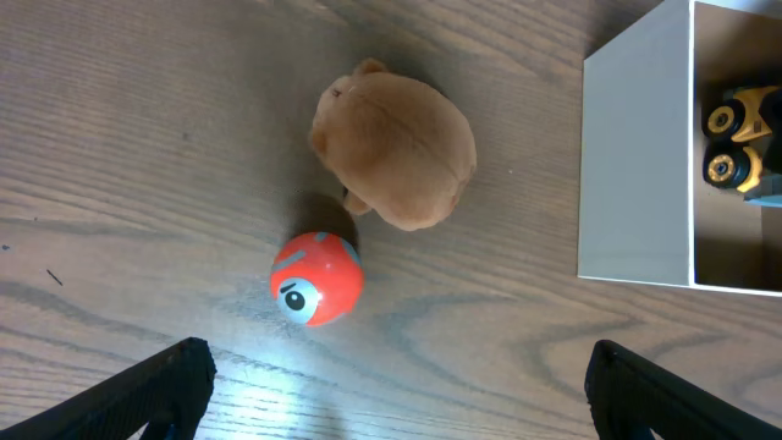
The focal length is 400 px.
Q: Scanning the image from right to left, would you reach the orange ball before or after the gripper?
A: after
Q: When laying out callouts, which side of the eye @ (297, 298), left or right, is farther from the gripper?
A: left
